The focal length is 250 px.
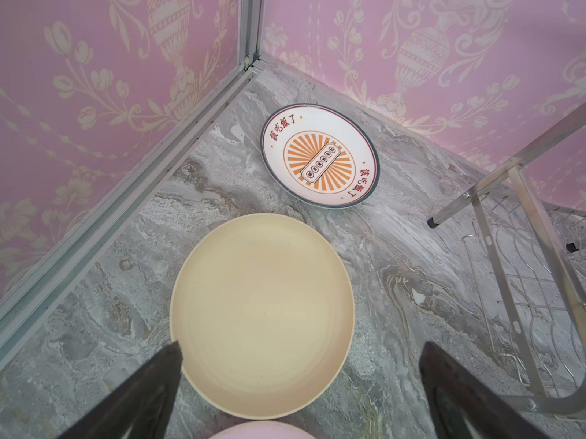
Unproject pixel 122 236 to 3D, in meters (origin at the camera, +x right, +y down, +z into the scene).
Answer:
(-0.198, 0.018, 0.295)

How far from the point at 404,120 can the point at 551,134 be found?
1.018ft

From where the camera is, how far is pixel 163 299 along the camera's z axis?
10.87 inches

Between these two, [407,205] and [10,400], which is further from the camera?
[407,205]

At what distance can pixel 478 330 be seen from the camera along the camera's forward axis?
13.47 inches

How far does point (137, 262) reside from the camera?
0.937 feet

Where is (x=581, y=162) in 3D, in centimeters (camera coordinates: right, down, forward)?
(55.6, -10.3, 45.3)

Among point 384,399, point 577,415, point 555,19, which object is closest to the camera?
point 577,415

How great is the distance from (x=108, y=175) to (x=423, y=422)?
48.9 cm

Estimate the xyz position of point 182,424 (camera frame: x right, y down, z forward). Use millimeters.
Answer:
(-102, 179, 235)

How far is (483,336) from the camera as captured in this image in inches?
13.38

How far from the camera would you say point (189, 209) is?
0.326m

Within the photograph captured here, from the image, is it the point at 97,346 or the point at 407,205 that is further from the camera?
the point at 407,205

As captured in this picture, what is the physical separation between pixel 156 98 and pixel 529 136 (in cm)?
66.1

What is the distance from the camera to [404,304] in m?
0.335

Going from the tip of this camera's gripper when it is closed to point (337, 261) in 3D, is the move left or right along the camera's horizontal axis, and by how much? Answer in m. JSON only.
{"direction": "right", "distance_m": 0.054}

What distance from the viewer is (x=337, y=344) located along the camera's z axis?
27.7cm

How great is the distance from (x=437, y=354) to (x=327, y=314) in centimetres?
22.4

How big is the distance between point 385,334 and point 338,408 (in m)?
0.098

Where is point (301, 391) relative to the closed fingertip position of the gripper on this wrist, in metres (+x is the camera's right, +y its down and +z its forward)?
(0.006, 0.114, 0.155)

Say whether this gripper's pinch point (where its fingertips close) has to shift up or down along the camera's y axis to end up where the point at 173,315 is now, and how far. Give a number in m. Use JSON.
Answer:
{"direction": "down", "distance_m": 0.039}

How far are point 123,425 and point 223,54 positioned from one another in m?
0.550

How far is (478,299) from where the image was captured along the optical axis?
366mm

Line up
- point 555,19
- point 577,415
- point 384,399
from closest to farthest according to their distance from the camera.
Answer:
point 577,415
point 384,399
point 555,19

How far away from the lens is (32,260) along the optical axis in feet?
0.972

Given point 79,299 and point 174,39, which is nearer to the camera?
point 79,299

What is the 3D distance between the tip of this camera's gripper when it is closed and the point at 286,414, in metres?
0.182
